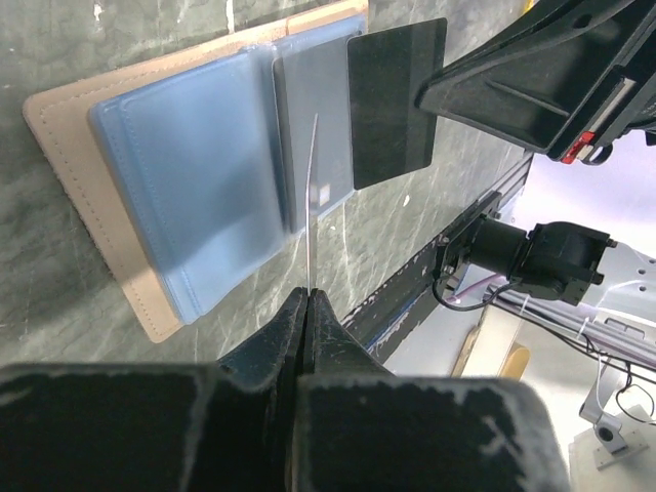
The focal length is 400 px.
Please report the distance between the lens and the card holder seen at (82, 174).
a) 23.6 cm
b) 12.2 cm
b
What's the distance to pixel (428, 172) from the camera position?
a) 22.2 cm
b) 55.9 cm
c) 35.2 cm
c
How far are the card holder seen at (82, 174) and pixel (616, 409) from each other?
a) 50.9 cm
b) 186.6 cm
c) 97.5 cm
c
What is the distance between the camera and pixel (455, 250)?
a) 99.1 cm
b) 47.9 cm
b
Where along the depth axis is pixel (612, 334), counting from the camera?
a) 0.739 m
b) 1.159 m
a
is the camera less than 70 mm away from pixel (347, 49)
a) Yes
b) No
b
